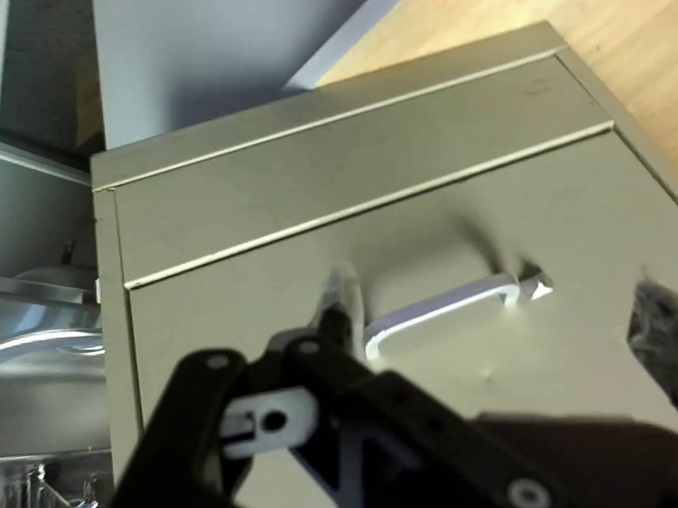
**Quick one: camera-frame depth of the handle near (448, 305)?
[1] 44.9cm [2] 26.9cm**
[2]

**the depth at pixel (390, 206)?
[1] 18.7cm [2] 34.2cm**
[2]

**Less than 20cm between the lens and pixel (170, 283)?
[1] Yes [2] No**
[2]

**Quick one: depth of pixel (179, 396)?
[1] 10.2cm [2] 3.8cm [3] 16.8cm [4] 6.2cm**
[1]

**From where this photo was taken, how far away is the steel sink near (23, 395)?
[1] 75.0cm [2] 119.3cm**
[1]

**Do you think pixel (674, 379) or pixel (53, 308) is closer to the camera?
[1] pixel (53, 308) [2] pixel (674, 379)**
[2]

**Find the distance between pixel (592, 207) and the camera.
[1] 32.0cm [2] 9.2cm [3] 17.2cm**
[1]

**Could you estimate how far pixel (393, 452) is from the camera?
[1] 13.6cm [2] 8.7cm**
[2]

